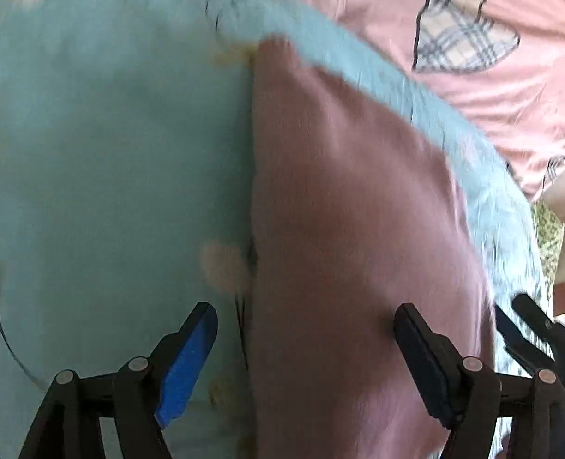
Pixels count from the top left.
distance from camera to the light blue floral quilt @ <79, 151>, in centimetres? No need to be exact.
Depth: 11 cm.
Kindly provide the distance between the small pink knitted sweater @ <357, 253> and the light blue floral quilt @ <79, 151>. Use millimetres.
Estimated: 142 mm.
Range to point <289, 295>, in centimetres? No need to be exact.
Close to 12 cm.
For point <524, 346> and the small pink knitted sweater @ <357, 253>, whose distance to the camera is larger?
point <524, 346>
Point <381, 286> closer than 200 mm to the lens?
yes
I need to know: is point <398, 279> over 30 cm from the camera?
no
